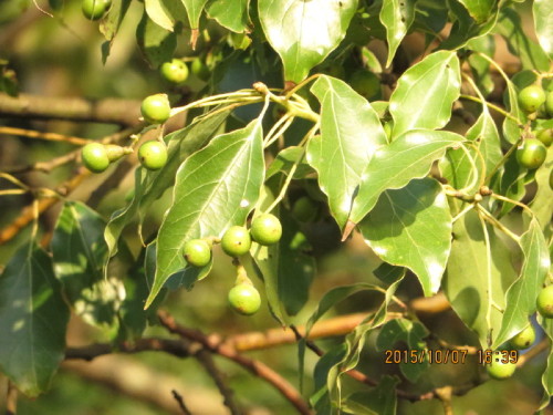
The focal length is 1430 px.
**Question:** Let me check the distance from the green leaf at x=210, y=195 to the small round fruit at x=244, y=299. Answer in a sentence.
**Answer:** From the green leaf at x=210, y=195 to the small round fruit at x=244, y=299 it is 33 millimeters.

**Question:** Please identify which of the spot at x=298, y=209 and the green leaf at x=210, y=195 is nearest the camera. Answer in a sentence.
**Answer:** Of the spot at x=298, y=209 and the green leaf at x=210, y=195, the lower depth value goes to the green leaf at x=210, y=195.

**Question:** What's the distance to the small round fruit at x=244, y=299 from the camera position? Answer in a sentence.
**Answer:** From where the picture was taken, the small round fruit at x=244, y=299 is about 416 millimeters away.

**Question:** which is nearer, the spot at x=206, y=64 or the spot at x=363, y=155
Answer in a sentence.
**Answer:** Between the spot at x=206, y=64 and the spot at x=363, y=155, the one more in the foreground is the spot at x=363, y=155.

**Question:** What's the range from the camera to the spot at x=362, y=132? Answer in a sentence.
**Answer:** The spot at x=362, y=132 has a depth from the camera of 419 millimeters.

